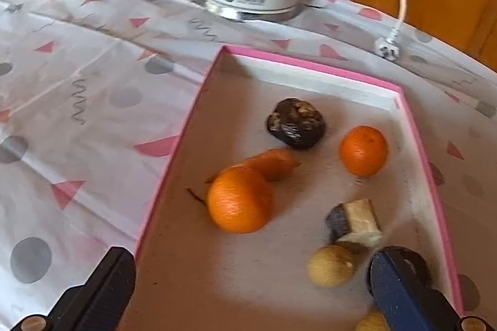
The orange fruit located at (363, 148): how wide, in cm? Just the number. 3.8
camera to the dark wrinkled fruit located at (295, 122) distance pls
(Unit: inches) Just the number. 10.9
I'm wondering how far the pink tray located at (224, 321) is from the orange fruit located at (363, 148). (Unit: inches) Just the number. 6.2
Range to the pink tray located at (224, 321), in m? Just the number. 0.181
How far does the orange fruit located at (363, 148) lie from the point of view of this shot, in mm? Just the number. 259
